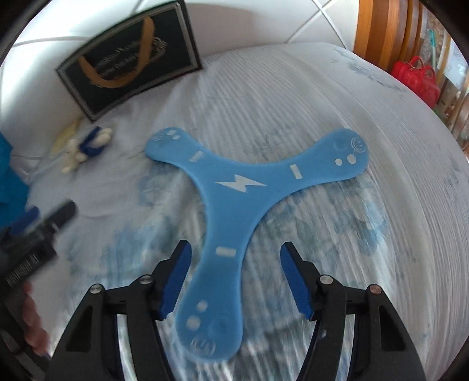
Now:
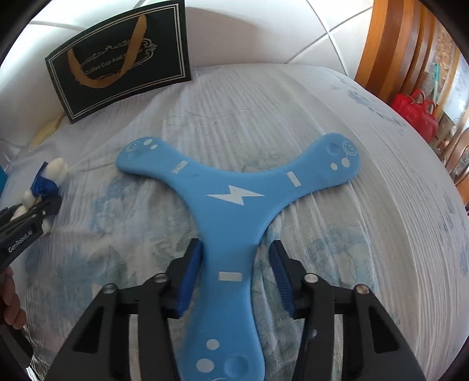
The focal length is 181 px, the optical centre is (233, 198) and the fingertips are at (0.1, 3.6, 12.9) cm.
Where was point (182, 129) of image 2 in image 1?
[208, 111]
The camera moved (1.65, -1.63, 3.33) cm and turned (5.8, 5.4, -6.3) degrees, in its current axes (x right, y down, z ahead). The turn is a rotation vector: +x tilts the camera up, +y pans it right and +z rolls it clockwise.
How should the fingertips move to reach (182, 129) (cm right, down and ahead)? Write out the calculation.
Match in image 1: (208, 111)
Lens distortion: too large to triangulate
Estimated depth ~ 19.4 cm
Right of the camera ~ -5.9 cm
Down from the camera ~ -8.0 cm
From the fingertips = (right, down, depth) - fingertips = (-5.9, -8.0, 19.4) - (0.1, 3.6, 12.9) = (-6.0, -11.6, 6.5) cm
Would closing now pinch that exact spot? no
